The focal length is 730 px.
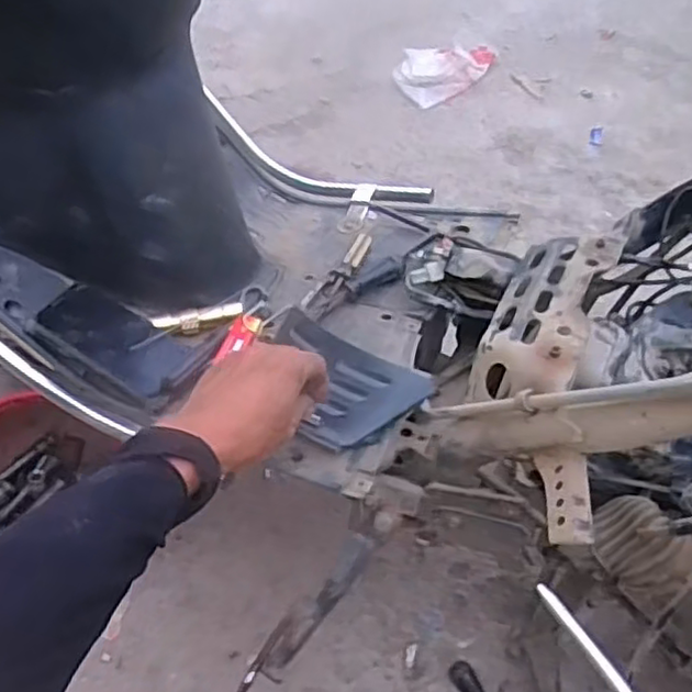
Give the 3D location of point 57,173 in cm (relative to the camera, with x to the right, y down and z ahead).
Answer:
(-28.0, -16.8, 70.4)

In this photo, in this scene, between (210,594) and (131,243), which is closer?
(131,243)

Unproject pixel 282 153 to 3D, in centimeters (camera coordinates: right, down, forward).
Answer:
(-13.3, -40.6, 152.9)

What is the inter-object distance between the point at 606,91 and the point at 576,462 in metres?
1.290

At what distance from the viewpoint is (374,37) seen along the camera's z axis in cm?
180.2

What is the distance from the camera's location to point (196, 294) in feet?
2.586

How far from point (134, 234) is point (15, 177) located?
0.398 feet

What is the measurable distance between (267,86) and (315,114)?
0.674 feet

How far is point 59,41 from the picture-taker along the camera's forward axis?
1.996 feet

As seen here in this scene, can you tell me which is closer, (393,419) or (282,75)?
(393,419)

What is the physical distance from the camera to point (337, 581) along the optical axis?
680mm

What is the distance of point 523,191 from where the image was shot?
138.2 centimetres

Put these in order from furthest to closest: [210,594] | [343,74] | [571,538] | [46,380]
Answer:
[343,74] → [210,594] → [46,380] → [571,538]

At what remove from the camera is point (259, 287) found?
0.823 meters

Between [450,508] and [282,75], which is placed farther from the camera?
[282,75]

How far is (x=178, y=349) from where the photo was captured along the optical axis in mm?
729

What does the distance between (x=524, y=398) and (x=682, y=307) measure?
8.73 inches

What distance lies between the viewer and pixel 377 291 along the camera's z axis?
784mm

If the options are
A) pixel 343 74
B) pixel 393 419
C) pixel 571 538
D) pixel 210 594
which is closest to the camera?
pixel 571 538

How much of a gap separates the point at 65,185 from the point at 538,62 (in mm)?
1288

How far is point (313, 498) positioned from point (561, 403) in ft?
1.690

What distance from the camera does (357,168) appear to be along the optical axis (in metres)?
1.473

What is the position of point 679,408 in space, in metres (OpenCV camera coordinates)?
(0.211, 0.039, 0.459)
